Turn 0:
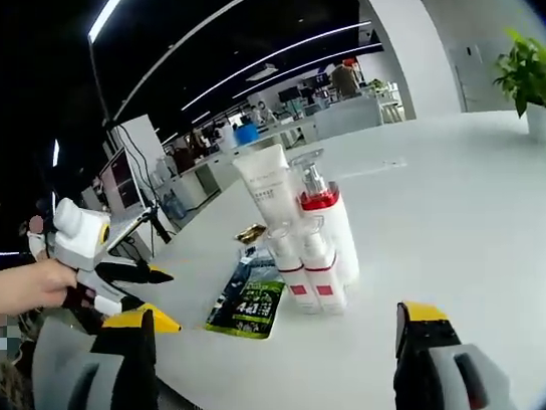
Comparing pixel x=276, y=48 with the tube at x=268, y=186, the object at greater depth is pixel x=276, y=48.
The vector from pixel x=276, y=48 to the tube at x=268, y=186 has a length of sixteen feet.
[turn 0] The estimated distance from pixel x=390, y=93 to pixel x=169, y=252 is sixteen feet.
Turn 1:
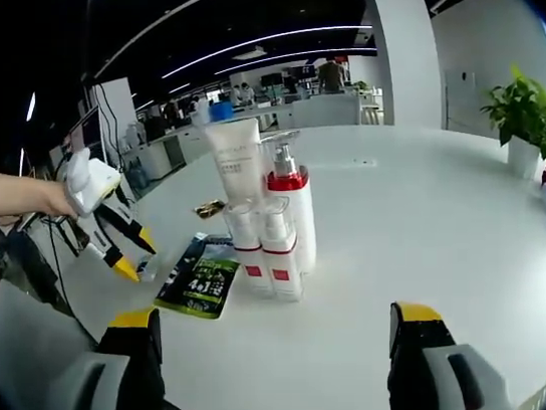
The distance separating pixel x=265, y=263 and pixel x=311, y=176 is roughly one foot.
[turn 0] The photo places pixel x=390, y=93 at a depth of twelve feet.
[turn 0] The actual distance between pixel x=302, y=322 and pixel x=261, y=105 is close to nineteen feet.
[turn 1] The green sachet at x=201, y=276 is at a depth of one foot.
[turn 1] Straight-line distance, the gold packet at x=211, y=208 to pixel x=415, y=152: two feet.
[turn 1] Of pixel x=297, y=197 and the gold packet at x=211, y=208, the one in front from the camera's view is pixel x=297, y=197.
